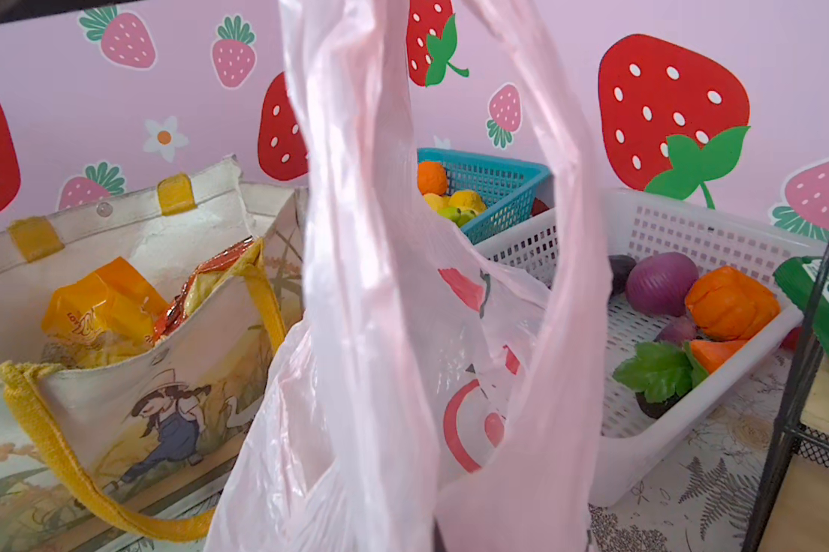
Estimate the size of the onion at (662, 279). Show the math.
Physical size ≈ 6.7 cm
Edge pixels: (649, 315), (672, 252)
Size in the image = √((672 − 649)² + (315 − 252)²) = 67 px
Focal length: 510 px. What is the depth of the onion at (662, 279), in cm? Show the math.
Depth = focal length × physical size ÷ size in the image = 510 × 6.7 ÷ 67 = 51.0 cm
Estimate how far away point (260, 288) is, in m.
0.371
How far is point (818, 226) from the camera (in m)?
0.483
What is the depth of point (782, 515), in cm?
26.5
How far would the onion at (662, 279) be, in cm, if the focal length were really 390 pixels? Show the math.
Depth = focal length × physical size ÷ size in the image = 390 × 6.7 ÷ 67 = 39.0 cm
